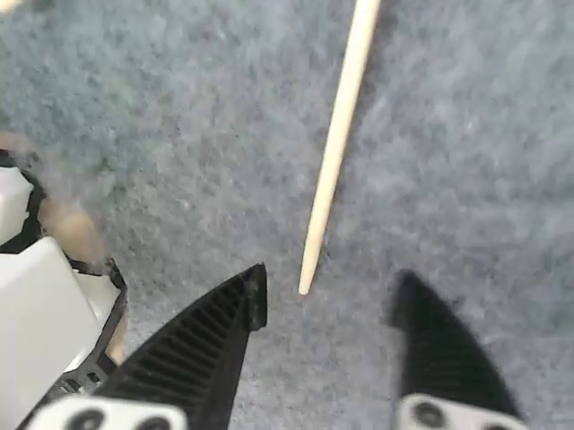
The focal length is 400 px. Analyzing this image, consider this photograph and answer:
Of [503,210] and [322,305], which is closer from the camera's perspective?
[503,210]

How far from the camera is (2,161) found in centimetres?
15.4

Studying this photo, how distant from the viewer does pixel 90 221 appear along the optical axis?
16.4cm

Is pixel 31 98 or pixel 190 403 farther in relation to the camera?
pixel 31 98

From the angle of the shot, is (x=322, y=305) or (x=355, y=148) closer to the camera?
(x=355, y=148)

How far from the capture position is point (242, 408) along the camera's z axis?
0.644 ft

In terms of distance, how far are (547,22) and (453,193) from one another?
0.05 metres

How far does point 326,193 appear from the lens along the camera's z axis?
0.14 m

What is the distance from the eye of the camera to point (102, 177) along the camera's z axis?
15.3 centimetres

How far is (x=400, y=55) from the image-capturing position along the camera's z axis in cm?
11.6

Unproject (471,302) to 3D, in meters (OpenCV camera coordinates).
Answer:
(0.063, 0.031, 0.147)

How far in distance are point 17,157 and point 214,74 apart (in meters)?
0.09

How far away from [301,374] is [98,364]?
0.290 feet

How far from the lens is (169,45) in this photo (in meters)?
0.13

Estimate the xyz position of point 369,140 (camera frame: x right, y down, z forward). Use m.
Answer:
(0.023, -0.024, 0.128)

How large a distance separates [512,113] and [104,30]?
0.13 m

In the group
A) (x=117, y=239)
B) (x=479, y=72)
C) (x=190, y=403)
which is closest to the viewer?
(x=190, y=403)

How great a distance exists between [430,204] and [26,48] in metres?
0.14

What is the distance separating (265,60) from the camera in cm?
12.3

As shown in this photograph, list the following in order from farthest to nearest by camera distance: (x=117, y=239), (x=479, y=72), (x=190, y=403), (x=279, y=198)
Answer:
(x=117, y=239), (x=279, y=198), (x=479, y=72), (x=190, y=403)

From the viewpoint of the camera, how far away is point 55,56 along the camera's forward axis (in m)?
0.13

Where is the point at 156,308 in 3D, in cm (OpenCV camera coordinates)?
(-6.1, 4.1, 17.8)

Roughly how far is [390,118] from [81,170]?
0.12 m
